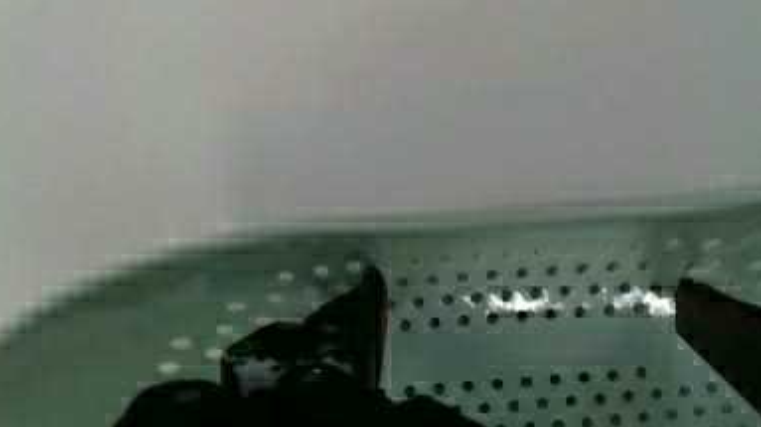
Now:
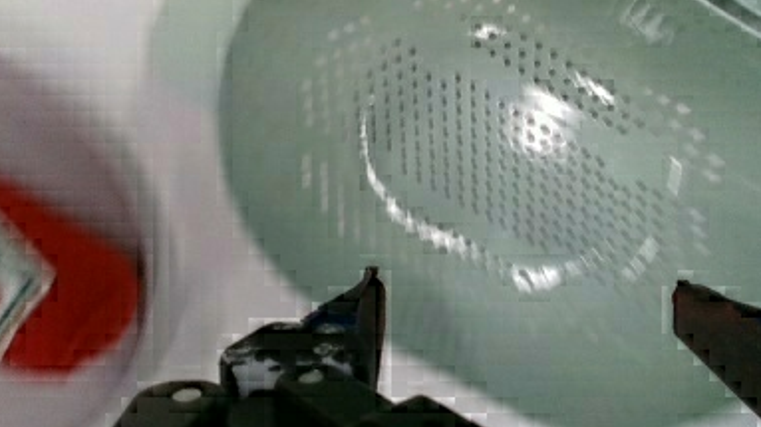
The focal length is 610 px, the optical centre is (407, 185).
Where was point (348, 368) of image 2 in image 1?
on the gripper
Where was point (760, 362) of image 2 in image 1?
on the gripper
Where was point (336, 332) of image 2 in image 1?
on the gripper
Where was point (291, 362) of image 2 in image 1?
on the gripper
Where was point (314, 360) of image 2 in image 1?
on the gripper
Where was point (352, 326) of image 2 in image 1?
on the gripper
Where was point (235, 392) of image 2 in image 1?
on the gripper
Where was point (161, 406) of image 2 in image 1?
on the gripper
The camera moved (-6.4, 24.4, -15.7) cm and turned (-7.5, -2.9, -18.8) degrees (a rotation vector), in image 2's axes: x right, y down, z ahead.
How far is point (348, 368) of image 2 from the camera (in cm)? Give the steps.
Match in image 1: it moves with the camera, so can't triangulate
Depth by eye ≈ 10.7 cm
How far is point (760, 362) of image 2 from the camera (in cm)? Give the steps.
Match in image 1: it moves with the camera, so can't triangulate
Depth by eye ≈ 13.4 cm
